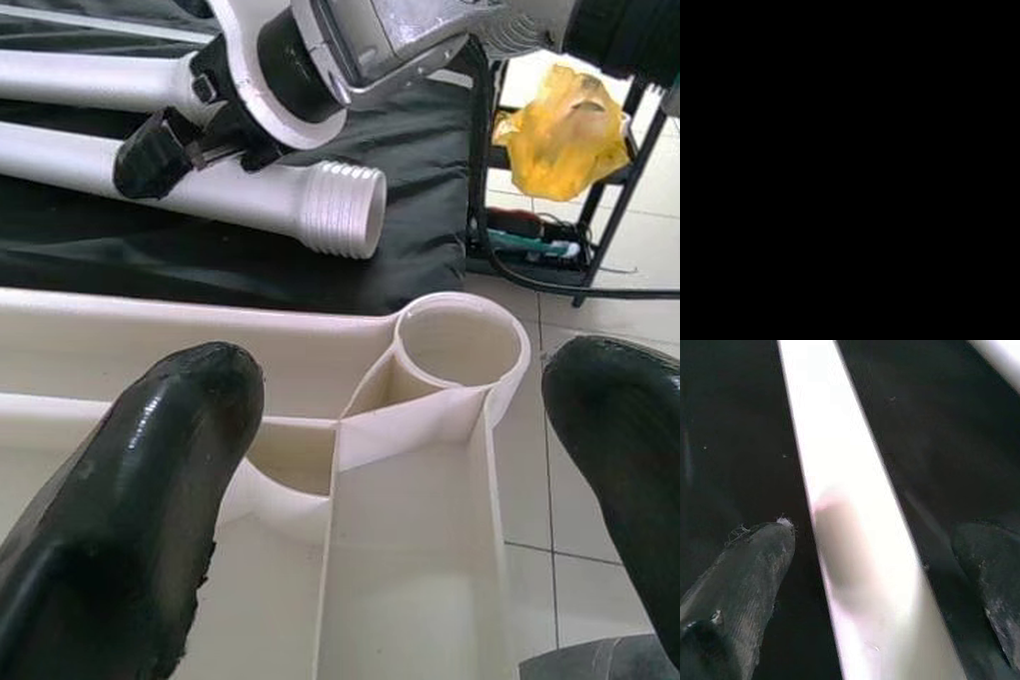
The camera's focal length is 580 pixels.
(1) Tell me the distance between the camera and the surface at (429, 200). A rough figure will do.
Solution: 0.37 m
(2) Tell me the distance between the camera and the surface at (281, 103). A rough figure will do.
Solution: 0.24 m
(3) Tell me the distance between the camera and the surface at (604, 31). A rough figure will do.
Solution: 0.19 m
